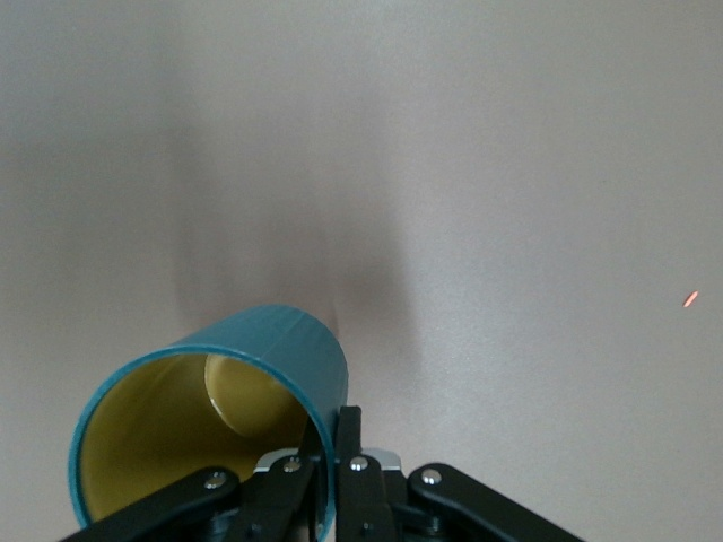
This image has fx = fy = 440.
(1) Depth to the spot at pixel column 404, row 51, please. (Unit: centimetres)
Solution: roughly 27.0 cm
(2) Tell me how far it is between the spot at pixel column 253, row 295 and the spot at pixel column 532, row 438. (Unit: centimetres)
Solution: roughly 18.9 cm
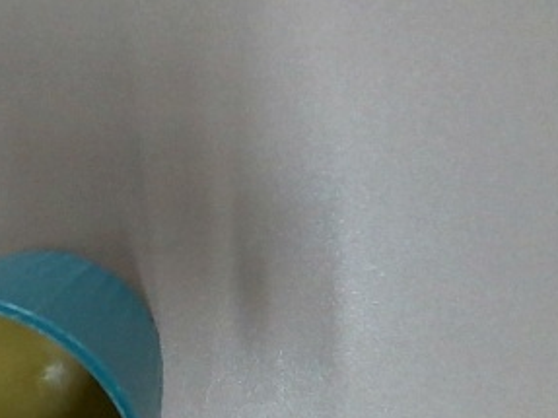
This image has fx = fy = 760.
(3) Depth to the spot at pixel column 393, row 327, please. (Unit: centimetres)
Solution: roughly 24.0 cm
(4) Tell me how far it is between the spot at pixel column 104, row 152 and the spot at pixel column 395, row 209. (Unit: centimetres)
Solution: roughly 9.1 cm
